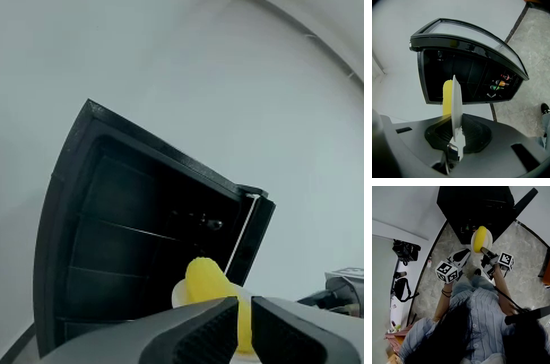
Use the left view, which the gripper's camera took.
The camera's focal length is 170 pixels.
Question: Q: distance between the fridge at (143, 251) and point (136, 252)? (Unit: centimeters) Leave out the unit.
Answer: 2.3

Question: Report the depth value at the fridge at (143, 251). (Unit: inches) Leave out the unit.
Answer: 22.6

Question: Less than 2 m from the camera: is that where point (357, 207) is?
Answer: yes

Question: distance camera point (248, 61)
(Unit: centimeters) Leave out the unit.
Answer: 106.0

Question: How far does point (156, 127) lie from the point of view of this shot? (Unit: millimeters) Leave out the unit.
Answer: 1014

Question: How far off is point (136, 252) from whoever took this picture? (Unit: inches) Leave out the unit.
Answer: 22.3

